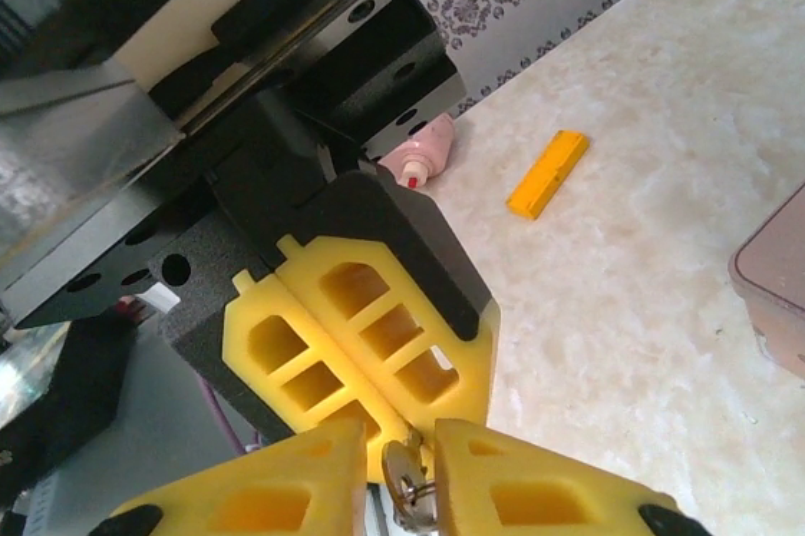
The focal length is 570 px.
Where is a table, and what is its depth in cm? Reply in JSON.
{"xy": [686, 169], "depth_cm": 44.1}
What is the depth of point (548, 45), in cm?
70.6
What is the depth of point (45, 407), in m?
0.613
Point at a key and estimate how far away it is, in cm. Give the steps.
Position in the image: (406, 485)
Edges: (399, 443), (423, 533)
Apparent size = sqrt((423 - 399)^2 + (533 - 443)^2) = 93 px
True size: about 1.6 cm
Distance from the camera = focal length * true size / apparent size = 570 * 1.6 / 93 = 9.8 cm
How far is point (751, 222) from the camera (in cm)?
38.6
